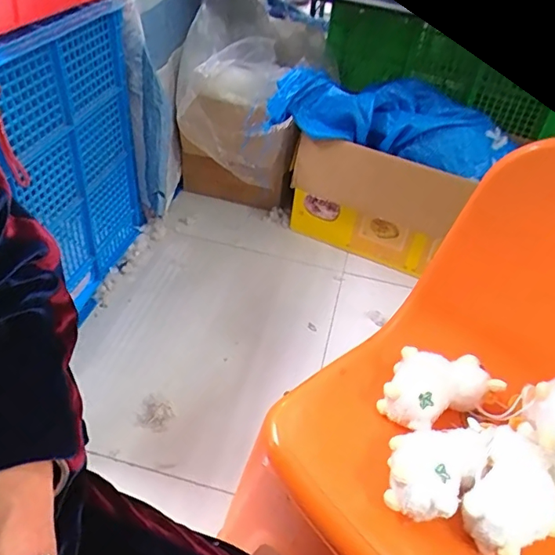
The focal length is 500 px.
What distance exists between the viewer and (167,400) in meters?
0.888

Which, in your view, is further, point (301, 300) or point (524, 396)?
point (301, 300)

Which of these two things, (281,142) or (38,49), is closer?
(38,49)

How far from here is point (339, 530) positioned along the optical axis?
447 millimetres

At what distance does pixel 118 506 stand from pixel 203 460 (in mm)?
489

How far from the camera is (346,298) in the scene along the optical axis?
114.2cm

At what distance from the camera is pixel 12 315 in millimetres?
324

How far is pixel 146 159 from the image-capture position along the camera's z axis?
107.6 centimetres

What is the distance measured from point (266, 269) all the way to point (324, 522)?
2.529 ft

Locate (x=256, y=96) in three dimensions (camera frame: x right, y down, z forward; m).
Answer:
(-0.045, -0.393, 1.087)

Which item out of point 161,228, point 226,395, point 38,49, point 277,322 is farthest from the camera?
point 161,228

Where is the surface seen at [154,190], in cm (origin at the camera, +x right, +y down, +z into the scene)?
(-27.1, -19.1, 110.1)

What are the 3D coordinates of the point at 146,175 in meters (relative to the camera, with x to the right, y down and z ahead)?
(-0.290, -0.226, 1.101)

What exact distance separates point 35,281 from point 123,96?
0.748 meters

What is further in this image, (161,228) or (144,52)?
(161,228)

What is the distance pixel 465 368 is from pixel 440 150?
1.907 ft

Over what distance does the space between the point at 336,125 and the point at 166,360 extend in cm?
59.6

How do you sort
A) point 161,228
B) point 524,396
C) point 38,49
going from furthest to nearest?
point 161,228 → point 38,49 → point 524,396

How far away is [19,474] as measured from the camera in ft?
0.891

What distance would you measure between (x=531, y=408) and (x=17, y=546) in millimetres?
459

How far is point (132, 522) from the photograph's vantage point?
33.8 cm

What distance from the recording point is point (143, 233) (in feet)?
3.831

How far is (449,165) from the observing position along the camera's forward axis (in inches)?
40.34
